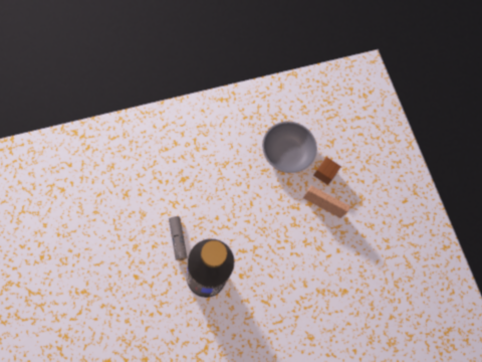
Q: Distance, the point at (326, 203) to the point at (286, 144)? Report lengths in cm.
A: 12.1
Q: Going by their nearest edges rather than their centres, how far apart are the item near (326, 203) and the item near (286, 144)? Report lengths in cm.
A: 3.0
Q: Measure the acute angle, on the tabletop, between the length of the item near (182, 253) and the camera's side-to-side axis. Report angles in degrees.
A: 78
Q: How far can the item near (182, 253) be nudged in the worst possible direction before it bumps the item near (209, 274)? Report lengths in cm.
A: 0.9
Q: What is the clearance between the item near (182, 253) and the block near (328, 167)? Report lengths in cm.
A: 22.4
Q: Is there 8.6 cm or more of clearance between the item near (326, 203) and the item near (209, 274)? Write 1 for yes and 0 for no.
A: 1
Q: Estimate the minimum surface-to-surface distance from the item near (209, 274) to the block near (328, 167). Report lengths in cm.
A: 20.7
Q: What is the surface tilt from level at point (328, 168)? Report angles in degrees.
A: 0
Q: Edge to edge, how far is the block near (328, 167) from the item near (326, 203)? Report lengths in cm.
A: 2.9
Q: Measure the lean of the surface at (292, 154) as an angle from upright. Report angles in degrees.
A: 90
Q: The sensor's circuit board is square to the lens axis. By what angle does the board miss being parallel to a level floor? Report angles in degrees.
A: 19
